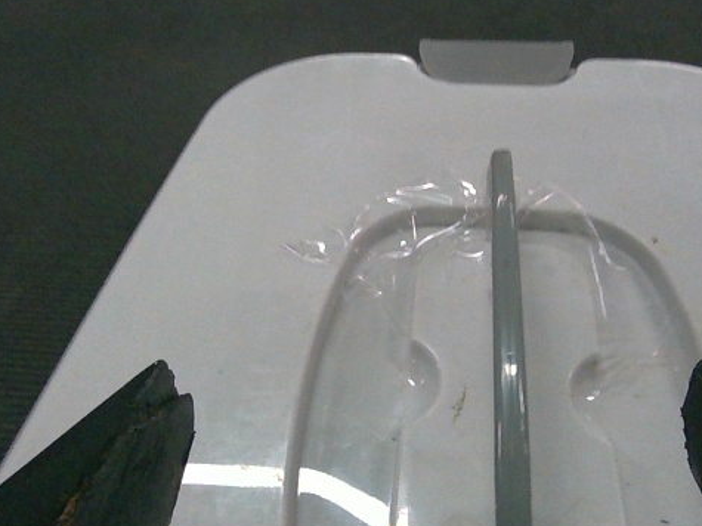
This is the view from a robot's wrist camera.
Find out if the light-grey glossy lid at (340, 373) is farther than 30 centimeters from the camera No.
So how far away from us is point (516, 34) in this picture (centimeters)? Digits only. 31.2
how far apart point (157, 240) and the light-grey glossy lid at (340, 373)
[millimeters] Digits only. 75
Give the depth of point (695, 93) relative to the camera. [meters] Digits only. 0.216
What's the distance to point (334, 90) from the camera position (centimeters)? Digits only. 23.8
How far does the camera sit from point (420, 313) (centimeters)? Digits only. 16.8
